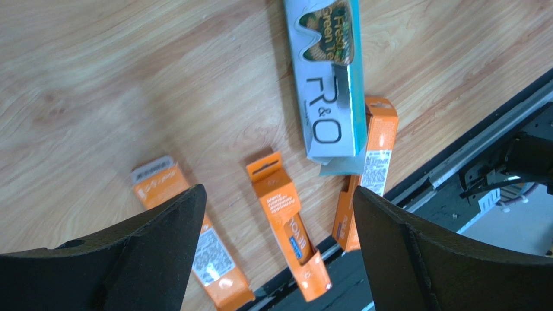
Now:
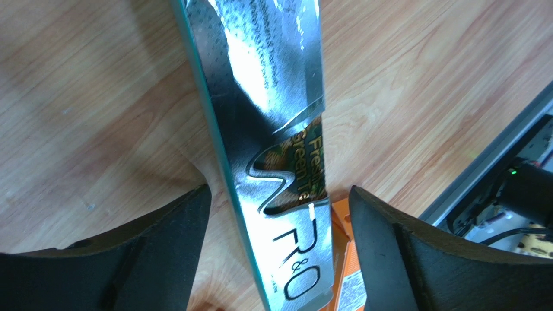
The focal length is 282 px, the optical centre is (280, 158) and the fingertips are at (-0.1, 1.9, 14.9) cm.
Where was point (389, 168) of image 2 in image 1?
[405, 93]
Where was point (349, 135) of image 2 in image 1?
[376, 52]
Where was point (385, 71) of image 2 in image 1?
[402, 14]
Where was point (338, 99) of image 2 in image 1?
[370, 23]
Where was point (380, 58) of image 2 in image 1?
[399, 3]
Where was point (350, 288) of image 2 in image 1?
[371, 166]
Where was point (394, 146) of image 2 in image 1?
[410, 75]
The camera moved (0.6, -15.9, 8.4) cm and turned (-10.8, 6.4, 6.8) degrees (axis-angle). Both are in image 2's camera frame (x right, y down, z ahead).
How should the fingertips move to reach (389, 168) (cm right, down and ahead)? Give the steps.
In image 1: (405, 93)
Lens distortion: small
With the camera's turn undone = (405, 93) rotated by (10.8, -6.4, -6.8) degrees = (364, 25)
Parallax in y = 25 - 168 = -143 px
Pixels from centre = 25 - 158 = -133 px
Depth = (focal length × move down - pixels from centre × move ahead) / parallax = (282 × (-15.9) - (-133) × 8.4) / (-143) = (-4483.8 - (-1117.2)) / (-143) = -3366.6 / (-143) = 23.5 cm
Right of the camera = (x - centre x) × depth / focal length = (389 - 280) × 23.5 / 282 = 9.1 cm
Down from the camera = (y - centre y) × depth / focal length = (168 - 158) × 23.5 / 282 = 0.8 cm
From the fingertips = (right, down, depth) - fingertips = (9.1, 0.8, 23.5) - (-0.1, 1.9, 14.9) = (9.2, -1.1, 8.6) cm
Would the fingertips close on that exact spot? no
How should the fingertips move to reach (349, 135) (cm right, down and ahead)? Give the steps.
In image 1: (376, 52)
Lens distortion: small
With the camera's turn undone = (376, 52) rotated by (10.8, -6.4, -6.8) degrees = (332, -20)
Parallax in y = -20 - 135 = -155 px
Pixels from centre = -20 - 158 = -178 px
Depth = (focal length × move down - pixels from centre × move ahead) / parallax = (282 × (-15.9) - (-178) × 8.4) / (-155) = (-4483.8 - (-1495.2)) / (-155) = -2988.6 / (-155) = 19.3 cm
Right of the camera = (x - centre x) × depth / focal length = (349 - 280) × 19.3 / 282 = 4.7 cm
Down from the camera = (y - centre y) × depth / focal length = (135 - 158) × 19.3 / 282 = -1.6 cm
From the fingertips = (right, down, depth) - fingertips = (4.7, -1.6, 19.3) - (-0.1, 1.9, 14.9) = (4.8, -3.5, 4.4) cm
Would the fingertips close on that exact spot? no
